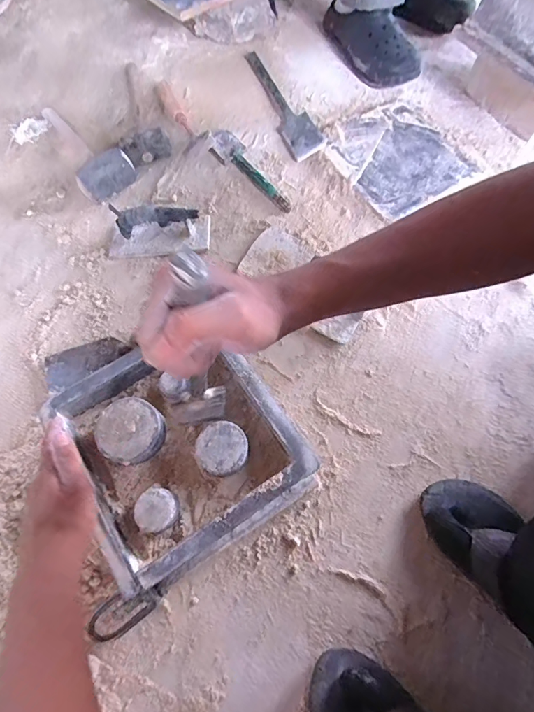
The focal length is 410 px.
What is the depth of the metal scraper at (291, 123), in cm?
84.3
